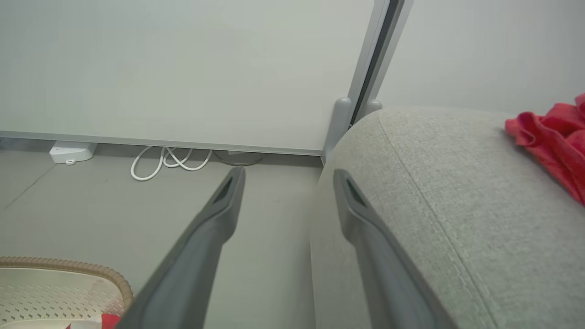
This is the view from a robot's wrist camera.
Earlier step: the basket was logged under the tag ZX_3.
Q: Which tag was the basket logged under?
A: The basket was logged under the tag ZX_3.
Q: Tell me the distance from the camera to the seat at (457, 205). Use cm.
A: About 14.9 centimeters.
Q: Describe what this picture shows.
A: Two grey gripper fingers point toward pale panels, with a light upholstered piece holding red fabric on the right, a woven-look basket at the lower left, and a white cable on the floor.
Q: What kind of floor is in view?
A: It is a plain, smooth grey floor.
Q: What's the z-distance of the surface at (341, 191) from the camera? Use cm.
A: About 9.0 centimeters.
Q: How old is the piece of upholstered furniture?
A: Can't tell from the photo.
